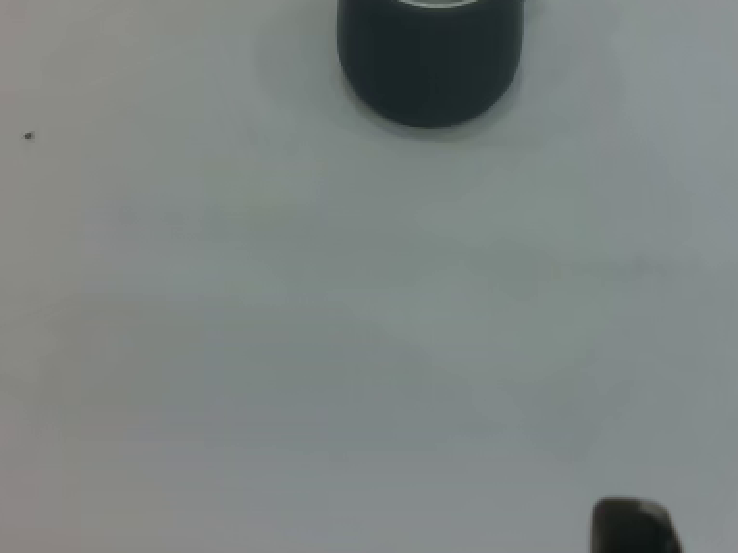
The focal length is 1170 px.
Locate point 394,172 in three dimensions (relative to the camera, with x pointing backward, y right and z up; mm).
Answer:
(-579, 12, 52)

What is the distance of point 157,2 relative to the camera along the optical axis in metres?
0.64

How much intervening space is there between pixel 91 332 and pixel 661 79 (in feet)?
1.03

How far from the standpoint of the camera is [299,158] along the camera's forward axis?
1.920 ft

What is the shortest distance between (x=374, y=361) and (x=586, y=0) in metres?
0.25

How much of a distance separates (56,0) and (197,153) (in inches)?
5.12

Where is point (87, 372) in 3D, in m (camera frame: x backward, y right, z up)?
(-0.527, -0.123, -0.042)

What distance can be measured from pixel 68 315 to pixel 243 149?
11.9cm

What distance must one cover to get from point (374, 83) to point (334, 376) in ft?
0.50

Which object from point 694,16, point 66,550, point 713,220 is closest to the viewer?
point 66,550

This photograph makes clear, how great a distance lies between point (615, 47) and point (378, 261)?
0.18 m

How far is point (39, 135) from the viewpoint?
1.952 feet

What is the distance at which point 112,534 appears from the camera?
0.49 meters

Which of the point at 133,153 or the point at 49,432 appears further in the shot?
the point at 133,153

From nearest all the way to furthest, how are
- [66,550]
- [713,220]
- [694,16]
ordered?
[66,550] → [713,220] → [694,16]

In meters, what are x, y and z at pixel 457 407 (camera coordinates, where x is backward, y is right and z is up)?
(-0.514, 0.039, -0.058)

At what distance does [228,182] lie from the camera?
0.58 meters

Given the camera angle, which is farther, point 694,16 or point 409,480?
point 694,16

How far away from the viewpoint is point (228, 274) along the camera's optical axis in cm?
55.1

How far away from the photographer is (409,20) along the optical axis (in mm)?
540

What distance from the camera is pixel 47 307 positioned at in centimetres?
54.4

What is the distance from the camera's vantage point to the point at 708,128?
590 mm

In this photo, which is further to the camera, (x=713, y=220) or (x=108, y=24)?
(x=108, y=24)
